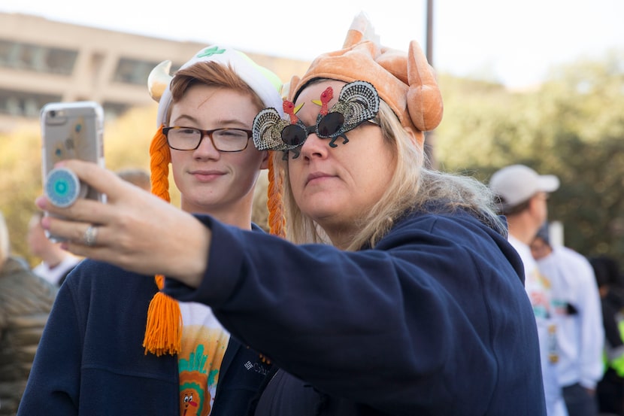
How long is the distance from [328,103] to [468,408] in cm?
98

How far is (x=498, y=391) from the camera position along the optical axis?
1591 mm

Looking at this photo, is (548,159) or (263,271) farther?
(548,159)

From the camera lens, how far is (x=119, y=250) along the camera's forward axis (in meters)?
1.25

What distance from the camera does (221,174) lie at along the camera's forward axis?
2.47 m

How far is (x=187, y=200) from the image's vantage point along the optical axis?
2529 millimetres

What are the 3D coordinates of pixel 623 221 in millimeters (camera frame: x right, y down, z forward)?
(9931, 431, 23172)

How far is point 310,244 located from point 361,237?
479 millimetres

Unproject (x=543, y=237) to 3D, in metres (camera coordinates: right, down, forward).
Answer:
(2.00, 0.25, 6.28)

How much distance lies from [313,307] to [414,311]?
0.21 m

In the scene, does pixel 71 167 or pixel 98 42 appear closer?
pixel 71 167

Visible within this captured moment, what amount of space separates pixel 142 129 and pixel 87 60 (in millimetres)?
14877

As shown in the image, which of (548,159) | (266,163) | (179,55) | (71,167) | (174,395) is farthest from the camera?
(179,55)

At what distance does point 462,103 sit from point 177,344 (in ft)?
93.4

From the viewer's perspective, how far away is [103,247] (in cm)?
125

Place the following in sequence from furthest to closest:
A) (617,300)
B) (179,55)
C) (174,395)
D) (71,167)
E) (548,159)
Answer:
(179,55)
(548,159)
(617,300)
(174,395)
(71,167)

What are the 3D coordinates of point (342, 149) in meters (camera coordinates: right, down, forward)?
(0.09, -0.17, 2.07)

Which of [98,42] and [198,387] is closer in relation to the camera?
[198,387]

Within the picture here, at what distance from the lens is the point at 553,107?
89.9 feet

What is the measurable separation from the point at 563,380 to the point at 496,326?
4.61 m

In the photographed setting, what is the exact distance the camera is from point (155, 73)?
289cm

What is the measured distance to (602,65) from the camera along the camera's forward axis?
2850 cm

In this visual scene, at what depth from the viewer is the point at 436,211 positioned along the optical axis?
1.79 meters
